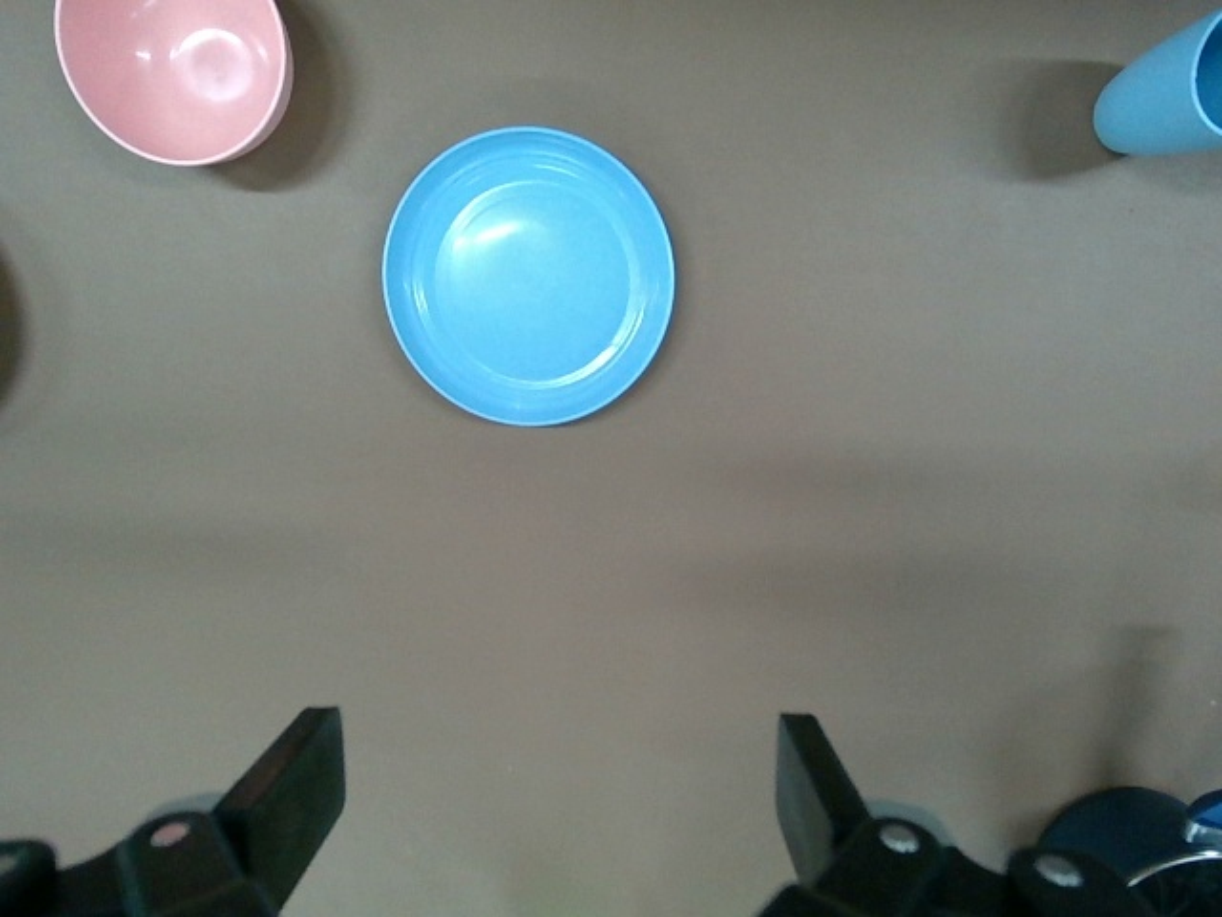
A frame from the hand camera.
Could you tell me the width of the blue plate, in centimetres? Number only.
19.9
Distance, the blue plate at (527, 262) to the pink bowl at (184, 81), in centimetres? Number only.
25.3
